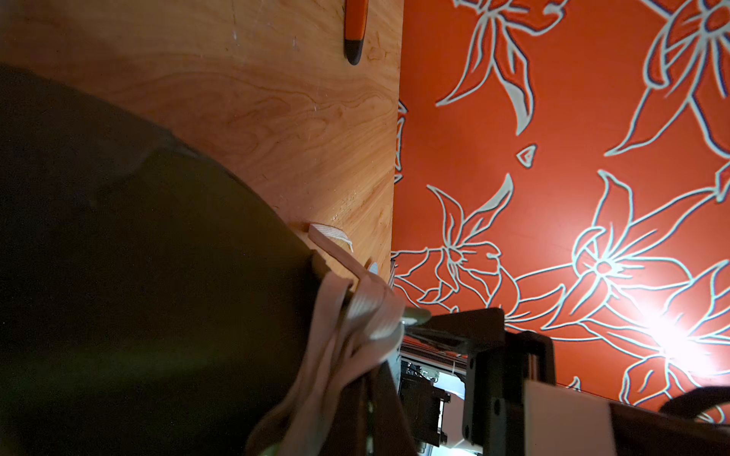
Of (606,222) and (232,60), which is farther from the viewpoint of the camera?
(606,222)

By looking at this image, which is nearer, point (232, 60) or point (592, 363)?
point (232, 60)

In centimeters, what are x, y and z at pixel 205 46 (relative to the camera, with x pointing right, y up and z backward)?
(-6.9, 6.9, -10.8)

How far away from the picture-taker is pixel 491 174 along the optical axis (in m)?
0.540

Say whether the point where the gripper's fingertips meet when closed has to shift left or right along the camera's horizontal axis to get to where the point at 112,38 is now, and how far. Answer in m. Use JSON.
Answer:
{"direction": "left", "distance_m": 0.079}

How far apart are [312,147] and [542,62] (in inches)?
18.65

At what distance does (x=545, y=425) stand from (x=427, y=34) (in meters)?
0.560

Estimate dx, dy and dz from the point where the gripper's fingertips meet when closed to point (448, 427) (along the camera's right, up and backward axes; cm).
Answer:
(12.3, -25.2, -30.4)

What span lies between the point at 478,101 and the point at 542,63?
112 millimetres

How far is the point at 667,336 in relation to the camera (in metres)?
0.552

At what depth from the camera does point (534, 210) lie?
54.0cm

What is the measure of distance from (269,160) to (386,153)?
300mm

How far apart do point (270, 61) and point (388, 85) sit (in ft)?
0.915

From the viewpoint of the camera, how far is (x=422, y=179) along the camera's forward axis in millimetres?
591

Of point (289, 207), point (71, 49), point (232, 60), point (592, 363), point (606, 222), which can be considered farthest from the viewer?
point (592, 363)

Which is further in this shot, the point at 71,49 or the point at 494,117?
the point at 494,117

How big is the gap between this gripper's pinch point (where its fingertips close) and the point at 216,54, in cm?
13.8

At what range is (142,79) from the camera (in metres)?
0.088

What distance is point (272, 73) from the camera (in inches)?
5.82

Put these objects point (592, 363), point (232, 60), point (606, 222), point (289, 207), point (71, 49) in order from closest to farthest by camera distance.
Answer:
point (71, 49) → point (232, 60) → point (289, 207) → point (606, 222) → point (592, 363)

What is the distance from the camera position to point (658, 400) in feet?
2.006

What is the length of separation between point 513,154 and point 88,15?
0.579 metres

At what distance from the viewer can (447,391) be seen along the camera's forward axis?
0.429 meters

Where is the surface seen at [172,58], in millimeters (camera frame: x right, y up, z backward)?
(-74, 57, -96)

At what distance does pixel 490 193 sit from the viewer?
0.555m

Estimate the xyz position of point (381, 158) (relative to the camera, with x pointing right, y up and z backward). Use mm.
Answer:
(19, 92, -404)

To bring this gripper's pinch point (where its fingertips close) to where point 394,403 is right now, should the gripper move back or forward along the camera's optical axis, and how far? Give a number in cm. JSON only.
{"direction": "back", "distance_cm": 2.5}
